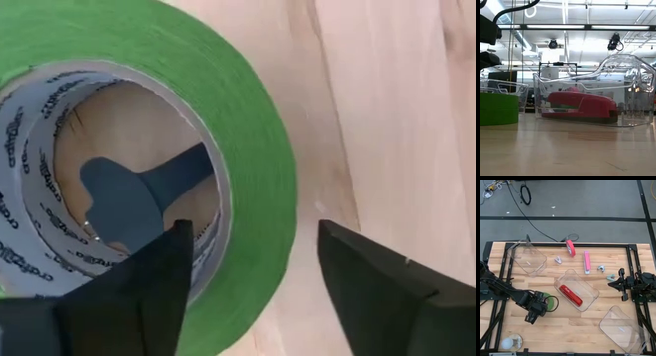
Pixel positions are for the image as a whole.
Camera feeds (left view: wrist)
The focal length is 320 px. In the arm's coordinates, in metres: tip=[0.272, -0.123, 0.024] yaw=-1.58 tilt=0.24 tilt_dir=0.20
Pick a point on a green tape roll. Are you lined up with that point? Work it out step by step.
Green tape roll: at (97, 162)
Spot straight below the gripper: (258, 237)
Gap right in the picture ≈ -0.048 m
Gap up in the picture ≈ 0.027 m
Picture right, in the arm's axes = (cos(yaw), sin(yaw)) = (cos(-1.58), sin(-1.58)) = (-0.009, -1.000)
Picture up, in the arm's axes = (-sin(yaw), cos(yaw)) = (1.000, -0.009)
Move = gap right × picture right + gap up × picture up = -0.048 × (-0.009, -1.000) + 0.027 × (1.000, -0.009) = (0.027, 0.048) m
Goal = tip + move = (0.272, -0.123) + (0.027, 0.048) = (0.299, -0.075) m
Length of the move = √(0.027² + 0.048²) = 0.055 m
Lined up (within 0.02 m)? 0.055 ≥ 0.02, so no
